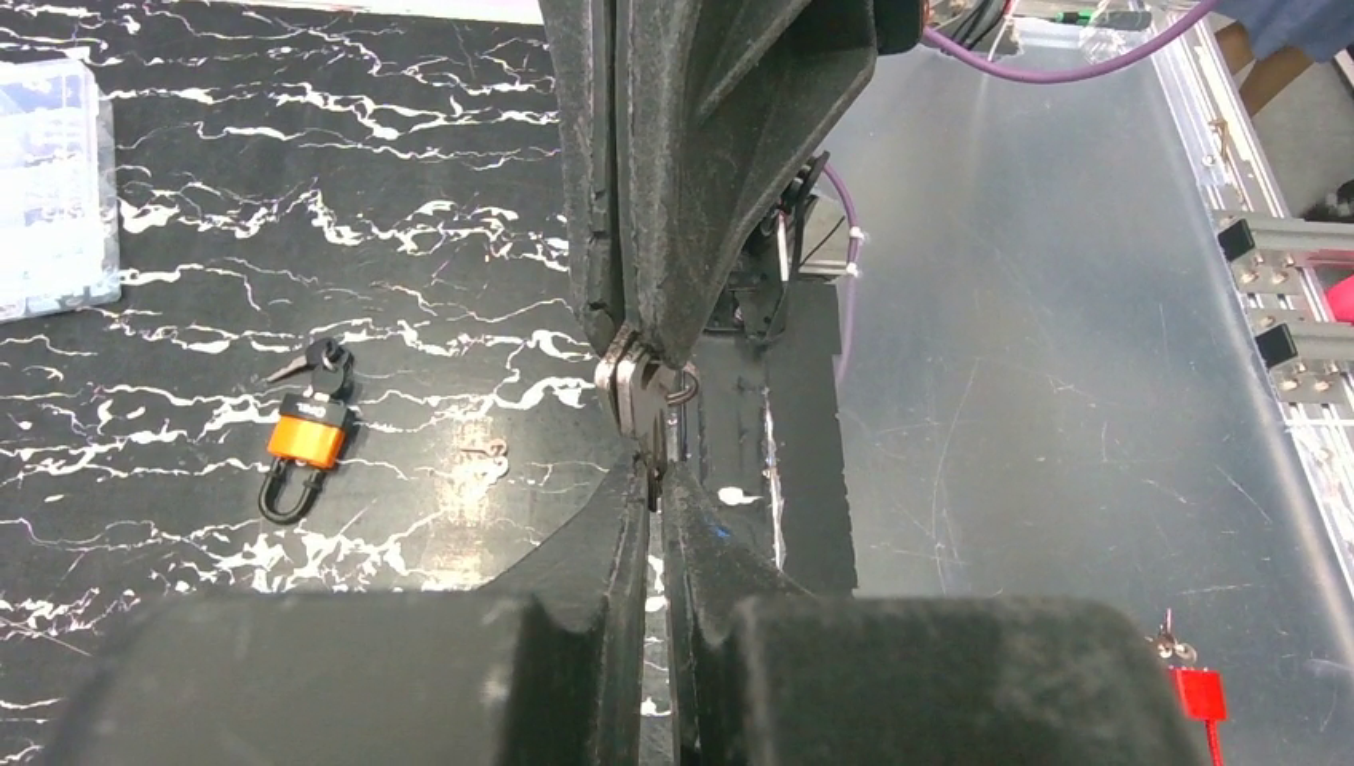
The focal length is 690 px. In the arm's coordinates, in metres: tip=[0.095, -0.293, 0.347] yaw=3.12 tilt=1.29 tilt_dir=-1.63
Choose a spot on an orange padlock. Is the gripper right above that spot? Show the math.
Orange padlock: at (307, 438)
Where the gripper would land: (653, 471)
Offset right in the picture ≈ -0.197 m
Offset up in the picture ≈ 0.109 m
Picture right, in the arm's axes = (cos(yaw), sin(yaw)) = (cos(3.12), sin(3.12)) = (-1.000, 0.022)
Picture up, in the arm's axes = (-sin(yaw), cos(yaw)) = (-0.022, -1.000)
Move = offset right × picture right + offset up × picture up = -0.197 × (-1.000, 0.022) + 0.109 × (-0.022, -1.000) = (0.195, -0.113) m
New position = tip + move = (0.095, -0.293) + (0.195, -0.113) = (0.290, -0.406) m
Distance to move = √(0.195² + (-0.113)²) = 0.225 m
Lined up (within 0.02 m)? 0.225 ≥ 0.02, so no
